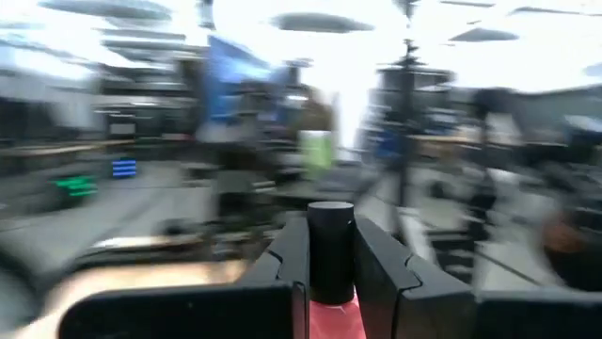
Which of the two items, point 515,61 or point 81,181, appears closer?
point 515,61

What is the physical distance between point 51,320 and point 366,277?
0.593 meters

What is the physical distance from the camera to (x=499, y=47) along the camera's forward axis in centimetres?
284.3

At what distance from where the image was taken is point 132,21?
4.006 metres

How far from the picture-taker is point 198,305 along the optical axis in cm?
3.6

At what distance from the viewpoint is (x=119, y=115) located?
4.203 meters

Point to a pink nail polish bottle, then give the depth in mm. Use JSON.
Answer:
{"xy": [331, 259], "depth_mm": 92}

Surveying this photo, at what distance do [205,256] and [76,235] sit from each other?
2.943 m

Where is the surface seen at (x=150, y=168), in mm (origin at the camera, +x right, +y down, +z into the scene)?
(-2221, -66, 4418)

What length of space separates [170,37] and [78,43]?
3.784ft

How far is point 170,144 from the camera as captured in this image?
4.428 meters

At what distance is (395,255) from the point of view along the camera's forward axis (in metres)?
0.073

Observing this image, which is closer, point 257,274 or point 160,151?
point 257,274

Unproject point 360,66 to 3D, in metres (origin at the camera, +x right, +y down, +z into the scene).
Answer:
(0.573, -1.063, 3.047)

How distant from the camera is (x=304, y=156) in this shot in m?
1.323

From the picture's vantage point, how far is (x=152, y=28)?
13.246 ft

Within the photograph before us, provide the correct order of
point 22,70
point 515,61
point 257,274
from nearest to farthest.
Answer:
point 257,274, point 515,61, point 22,70

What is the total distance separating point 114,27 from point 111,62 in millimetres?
449
